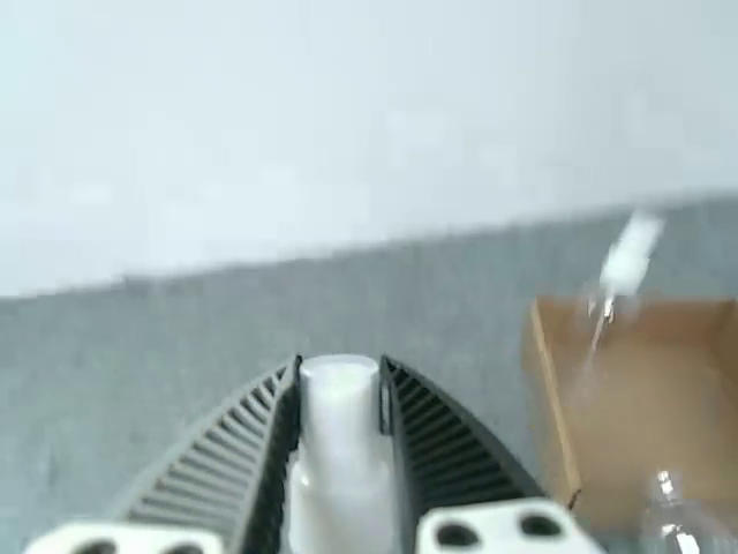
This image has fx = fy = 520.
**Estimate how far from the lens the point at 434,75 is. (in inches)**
about 20.5 in

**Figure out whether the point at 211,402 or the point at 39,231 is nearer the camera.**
the point at 211,402

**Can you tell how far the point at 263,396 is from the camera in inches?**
about 4.3 in

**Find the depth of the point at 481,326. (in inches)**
about 19.4 in

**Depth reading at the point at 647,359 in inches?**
about 17.2 in

